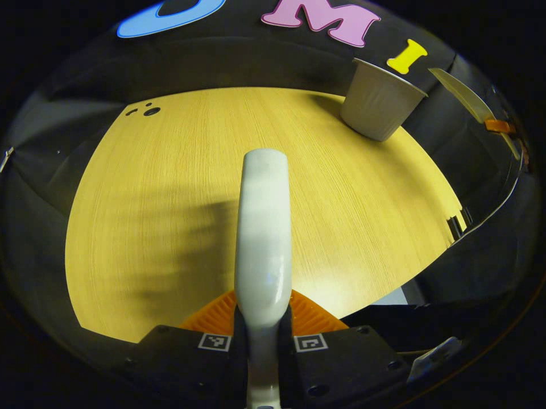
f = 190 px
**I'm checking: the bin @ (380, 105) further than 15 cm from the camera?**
yep

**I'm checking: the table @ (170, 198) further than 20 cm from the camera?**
yep

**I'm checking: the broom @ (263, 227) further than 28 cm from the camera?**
nope

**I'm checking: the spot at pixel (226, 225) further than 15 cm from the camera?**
yep

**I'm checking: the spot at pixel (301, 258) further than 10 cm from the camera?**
yep

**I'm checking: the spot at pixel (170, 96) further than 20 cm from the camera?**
yep

